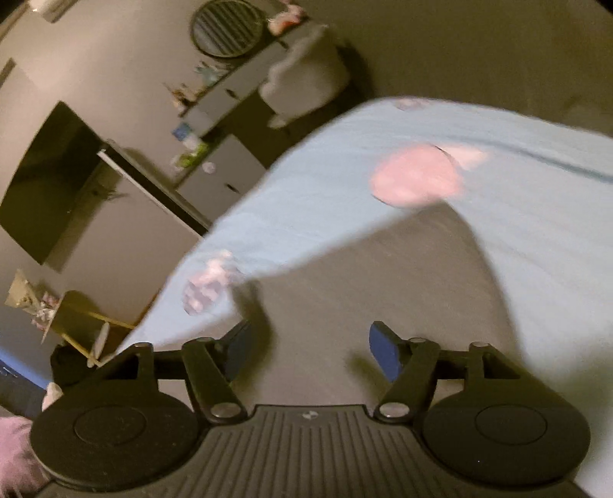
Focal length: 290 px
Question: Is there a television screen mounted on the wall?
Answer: Yes, a dark television screen is mounted on the wall.

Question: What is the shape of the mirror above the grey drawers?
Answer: The mirror is round.

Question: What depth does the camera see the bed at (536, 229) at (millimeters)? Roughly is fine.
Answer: 192

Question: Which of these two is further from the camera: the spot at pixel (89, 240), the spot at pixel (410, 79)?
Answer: spot at pixel (89, 240)

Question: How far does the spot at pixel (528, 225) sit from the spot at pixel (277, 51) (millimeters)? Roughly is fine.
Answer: 1428

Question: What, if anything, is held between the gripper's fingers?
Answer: Nothing appears to be held between the gripper's fingers.

